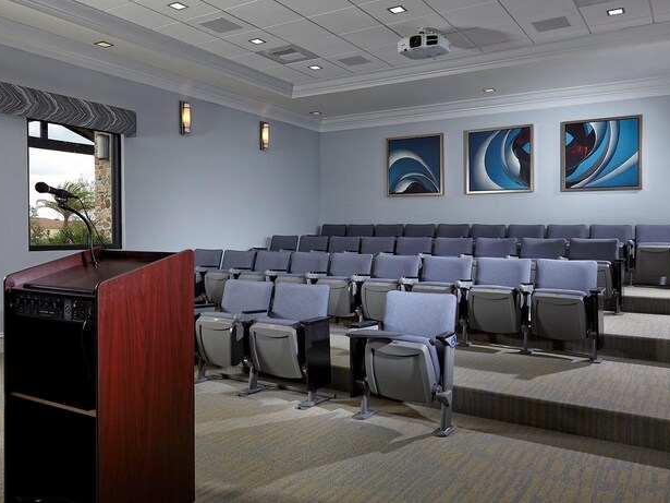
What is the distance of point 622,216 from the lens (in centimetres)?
792

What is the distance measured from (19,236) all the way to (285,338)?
342 centimetres

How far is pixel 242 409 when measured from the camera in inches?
147

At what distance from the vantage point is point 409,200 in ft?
31.6

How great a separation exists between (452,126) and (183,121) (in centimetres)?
417

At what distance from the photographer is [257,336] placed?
3915 millimetres

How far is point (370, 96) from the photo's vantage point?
8.56 metres

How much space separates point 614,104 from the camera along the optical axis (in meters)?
7.97

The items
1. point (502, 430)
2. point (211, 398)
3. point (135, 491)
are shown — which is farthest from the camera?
point (211, 398)

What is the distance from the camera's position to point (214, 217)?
8111mm

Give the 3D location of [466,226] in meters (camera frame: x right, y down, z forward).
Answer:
(1.92, -0.36, 8.48)

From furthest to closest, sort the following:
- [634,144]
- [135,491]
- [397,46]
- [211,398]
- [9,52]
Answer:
[634,144] → [397,46] → [9,52] → [211,398] → [135,491]

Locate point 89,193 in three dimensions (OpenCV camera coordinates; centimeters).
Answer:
(-277, -65, 659)

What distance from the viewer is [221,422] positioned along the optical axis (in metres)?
3.49

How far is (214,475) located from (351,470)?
0.65 meters

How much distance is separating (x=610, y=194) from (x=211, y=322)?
243 inches

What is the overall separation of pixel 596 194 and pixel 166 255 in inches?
289

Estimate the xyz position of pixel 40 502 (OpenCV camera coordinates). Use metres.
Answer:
(-1.09, 0.93, 2.16)

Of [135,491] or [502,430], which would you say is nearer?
[135,491]

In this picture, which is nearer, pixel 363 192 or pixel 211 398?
pixel 211 398

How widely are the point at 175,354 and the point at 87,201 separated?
196 inches

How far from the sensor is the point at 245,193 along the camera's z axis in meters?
8.70

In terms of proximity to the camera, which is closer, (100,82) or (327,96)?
(100,82)
